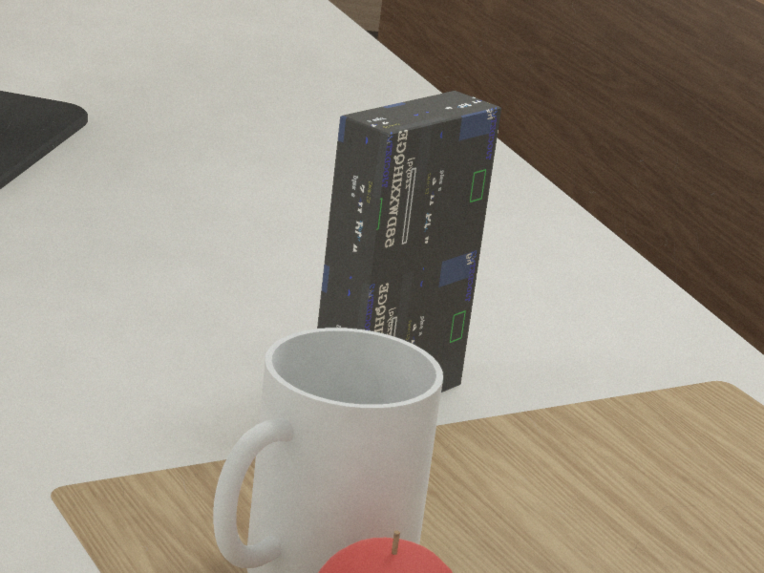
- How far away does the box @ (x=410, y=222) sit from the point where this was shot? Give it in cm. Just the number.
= 90.3
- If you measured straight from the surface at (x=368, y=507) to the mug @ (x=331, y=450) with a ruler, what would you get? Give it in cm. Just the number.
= 3.3
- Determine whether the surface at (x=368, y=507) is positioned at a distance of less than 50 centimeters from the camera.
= no
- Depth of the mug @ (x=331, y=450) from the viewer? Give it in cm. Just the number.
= 73.3
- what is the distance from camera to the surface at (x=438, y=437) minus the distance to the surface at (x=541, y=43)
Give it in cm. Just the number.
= -93.5
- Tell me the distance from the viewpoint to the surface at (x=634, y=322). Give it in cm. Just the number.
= 111.1
